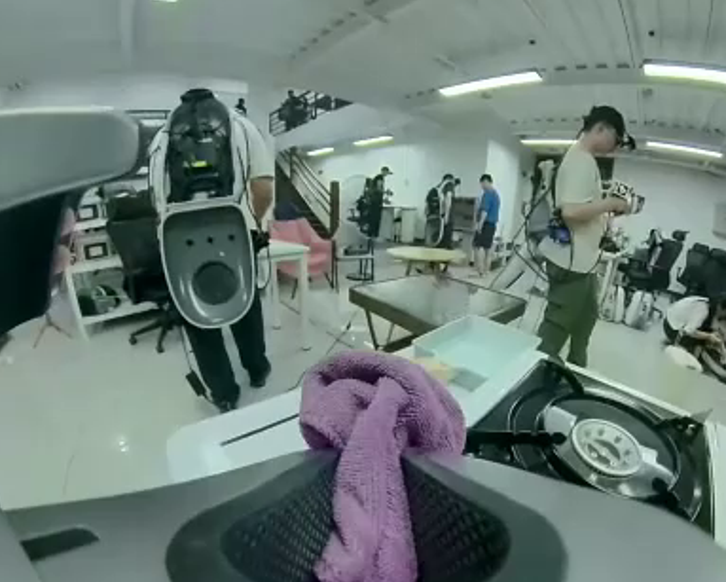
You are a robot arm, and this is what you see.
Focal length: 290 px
**I want to know how far point [317, 247] is from the camera. (Unit: meters) A rough figure will do. Format: JSON**
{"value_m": 3.7}

**I want to know how far point [372, 54] is from the camera. (Unit: meters) A rough figure will do. Format: JSON**
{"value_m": 2.9}

**I want to know how far point [402, 308] is from the camera. (Unit: meters) A rough figure will do. Format: JSON**
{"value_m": 1.1}

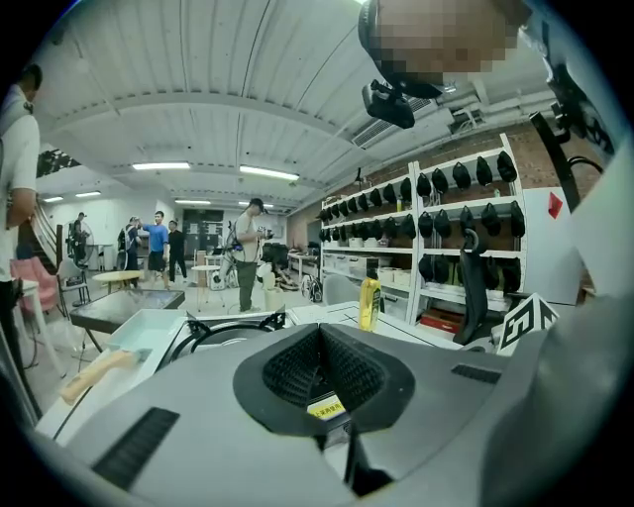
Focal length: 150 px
**I want to know how far point [267, 308] is from the camera. (Unit: meters) A rough figure will do. Format: JSON**
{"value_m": 2.1}

**I want to know how far point [363, 116] is from the camera. (Unit: meters) A rough figure will do. Format: JSON**
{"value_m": 1.7}

**I want to know how far point [430, 173] is from the camera. (Unit: meters) A rough figure will do. Format: JSON**
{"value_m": 1.3}

